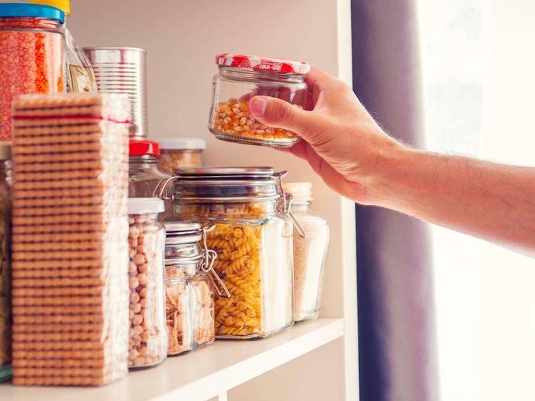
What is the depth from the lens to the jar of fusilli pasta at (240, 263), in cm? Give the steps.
Opposite edges: (229, 167), (229, 338)
Physical size across the line of sight ≈ 15.9 cm
Apparent size = 338 - 167 = 171 px
Focal length ≈ 1110 px
Distance from the camera = focal length * physical size / apparent size = 1110 * 15.9 / 171 = 103.2 cm
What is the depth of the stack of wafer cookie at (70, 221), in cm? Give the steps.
Opposite edges: (70, 93), (70, 385)
Physical size across the line of sight ≈ 22.3 cm
Apparent size = 385 - 93 = 292 px
Distance from the camera = focal length * physical size / apparent size = 1110 * 22.3 / 292 = 84.8 cm
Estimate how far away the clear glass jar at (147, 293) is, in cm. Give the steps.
Opposite edges: (147, 197), (147, 366)
Physical size across the line of sight ≈ 13.8 cm
Apparent size = 366 - 197 = 169 px
Distance from the camera = focal length * physical size / apparent size = 1110 * 13.8 / 169 = 90.6 cm
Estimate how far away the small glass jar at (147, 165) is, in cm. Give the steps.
Opposite edges: (147, 139), (147, 197)
Physical size across the line of sight ≈ 5.8 cm
Apparent size = 197 - 139 = 58 px
Distance from the camera = focal length * physical size / apparent size = 1110 * 5.8 / 58 = 111.0 cm
